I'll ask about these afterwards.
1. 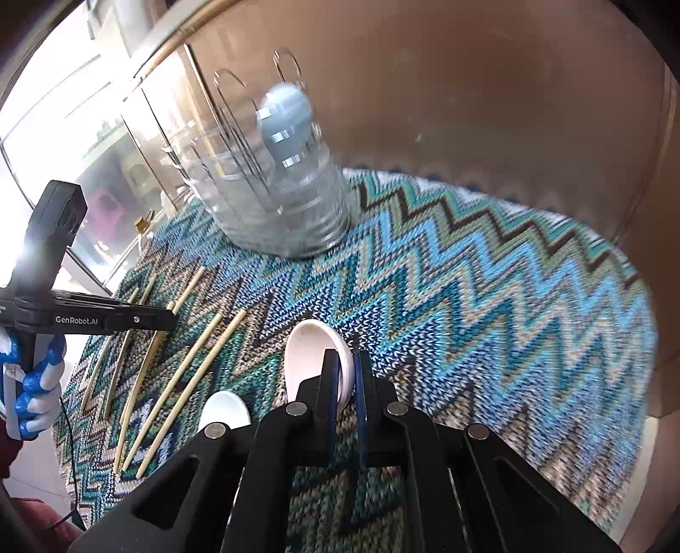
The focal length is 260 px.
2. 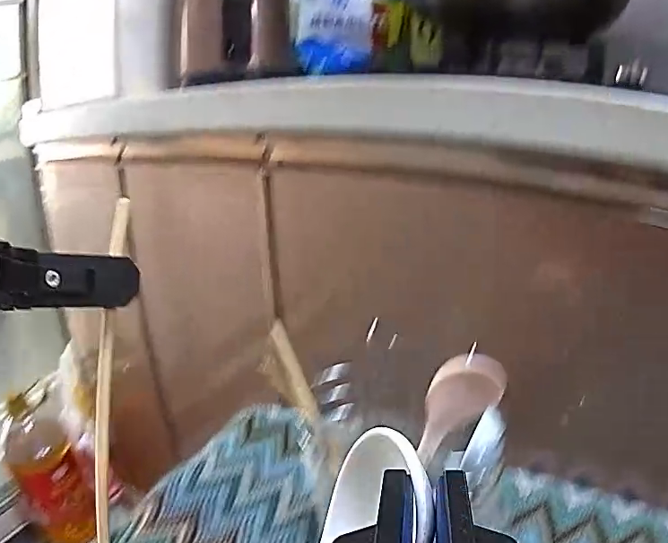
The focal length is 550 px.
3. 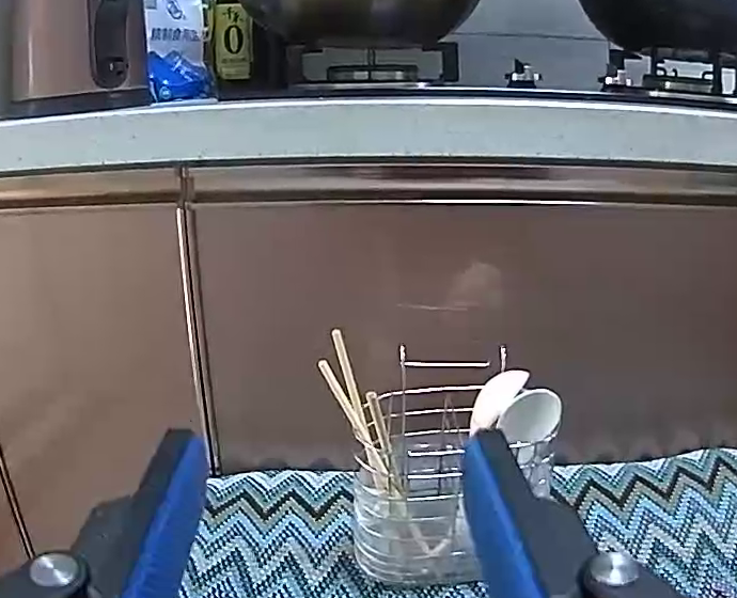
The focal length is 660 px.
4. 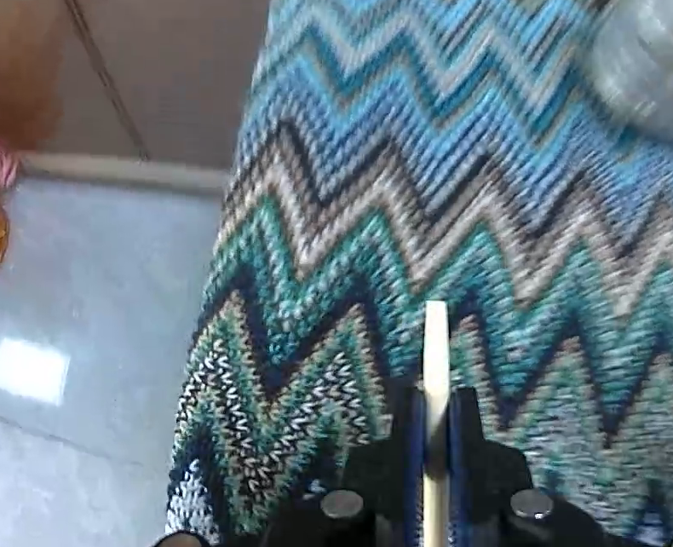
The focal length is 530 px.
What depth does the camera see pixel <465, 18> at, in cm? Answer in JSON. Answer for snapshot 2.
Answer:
{"result_cm": 60.8}
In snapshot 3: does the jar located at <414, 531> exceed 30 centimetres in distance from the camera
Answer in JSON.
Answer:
{"result": true}
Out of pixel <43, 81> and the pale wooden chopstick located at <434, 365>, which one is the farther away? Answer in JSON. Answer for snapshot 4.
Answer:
{"result": "pixel <43, 81>"}
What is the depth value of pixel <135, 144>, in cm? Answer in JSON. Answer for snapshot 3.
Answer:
{"result_cm": 51.5}
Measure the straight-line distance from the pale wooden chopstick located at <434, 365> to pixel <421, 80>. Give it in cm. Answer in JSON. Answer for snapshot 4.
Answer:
{"result_cm": 15.2}
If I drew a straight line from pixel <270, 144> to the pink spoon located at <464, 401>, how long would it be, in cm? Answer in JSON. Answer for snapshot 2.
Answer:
{"result_cm": 31.3}
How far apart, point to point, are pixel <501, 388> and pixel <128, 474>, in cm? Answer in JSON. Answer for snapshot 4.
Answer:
{"result_cm": 60.2}
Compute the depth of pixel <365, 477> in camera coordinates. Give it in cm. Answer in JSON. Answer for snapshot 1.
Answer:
{"result_cm": 12.4}
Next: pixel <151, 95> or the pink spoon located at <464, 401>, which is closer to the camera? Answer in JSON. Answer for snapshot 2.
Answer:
{"result": "pink spoon located at <464, 401>"}
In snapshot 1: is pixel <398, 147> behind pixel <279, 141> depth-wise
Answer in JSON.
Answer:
{"result": true}
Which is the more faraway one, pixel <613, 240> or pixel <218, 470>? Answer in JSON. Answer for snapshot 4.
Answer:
{"result": "pixel <613, 240>"}
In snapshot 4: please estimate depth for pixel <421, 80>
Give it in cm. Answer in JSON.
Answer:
{"result_cm": 22.4}
